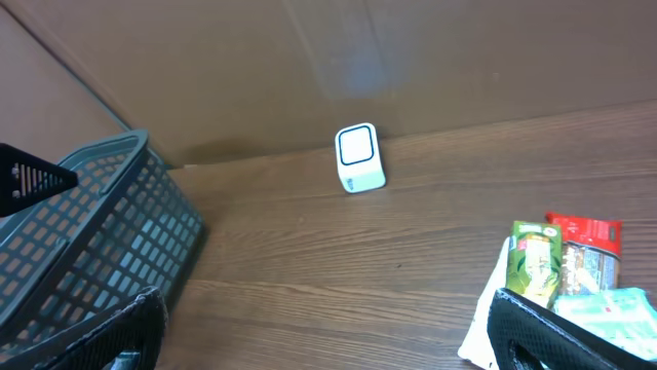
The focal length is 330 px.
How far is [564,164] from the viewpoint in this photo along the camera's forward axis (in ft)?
1.890

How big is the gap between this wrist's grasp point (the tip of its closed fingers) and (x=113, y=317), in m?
0.052

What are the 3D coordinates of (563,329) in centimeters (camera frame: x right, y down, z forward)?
(4.8, 3.0, 6.7)

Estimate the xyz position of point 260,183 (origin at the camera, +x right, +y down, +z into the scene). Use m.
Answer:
(-0.172, -0.001, 0.881)

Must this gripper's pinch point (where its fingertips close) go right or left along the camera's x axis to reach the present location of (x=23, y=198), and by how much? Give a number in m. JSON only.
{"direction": "left", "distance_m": 0.279}

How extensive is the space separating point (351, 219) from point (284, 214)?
0.169m

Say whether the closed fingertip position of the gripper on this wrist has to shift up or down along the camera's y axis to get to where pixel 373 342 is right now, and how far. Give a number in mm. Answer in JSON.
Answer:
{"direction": "down", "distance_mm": 207}

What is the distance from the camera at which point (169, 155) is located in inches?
43.91

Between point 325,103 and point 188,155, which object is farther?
point 188,155

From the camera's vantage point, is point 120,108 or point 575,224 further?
point 120,108

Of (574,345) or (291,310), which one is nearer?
(574,345)

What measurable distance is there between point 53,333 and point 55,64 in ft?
2.634

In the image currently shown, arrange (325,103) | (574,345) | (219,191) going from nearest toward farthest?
1. (574,345)
2. (325,103)
3. (219,191)

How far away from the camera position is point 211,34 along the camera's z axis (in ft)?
2.349

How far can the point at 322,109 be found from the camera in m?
0.798

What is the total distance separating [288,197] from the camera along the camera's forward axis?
0.799m

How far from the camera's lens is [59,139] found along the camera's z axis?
3.178 ft

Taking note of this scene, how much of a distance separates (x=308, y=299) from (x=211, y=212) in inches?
16.30

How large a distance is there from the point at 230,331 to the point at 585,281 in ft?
1.849

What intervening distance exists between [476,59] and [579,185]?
28.1 cm

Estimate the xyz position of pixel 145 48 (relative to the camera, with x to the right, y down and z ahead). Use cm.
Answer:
(-43.1, -32.3, 79.1)

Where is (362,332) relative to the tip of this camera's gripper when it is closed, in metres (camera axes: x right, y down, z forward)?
(0.059, 0.198, 0.425)

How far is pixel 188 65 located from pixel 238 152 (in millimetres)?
288

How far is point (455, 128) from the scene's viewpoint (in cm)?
73.4

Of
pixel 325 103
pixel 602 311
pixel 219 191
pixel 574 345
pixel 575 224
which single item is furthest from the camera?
pixel 219 191

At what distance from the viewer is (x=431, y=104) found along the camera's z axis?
71.3cm

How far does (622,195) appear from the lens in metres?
0.504
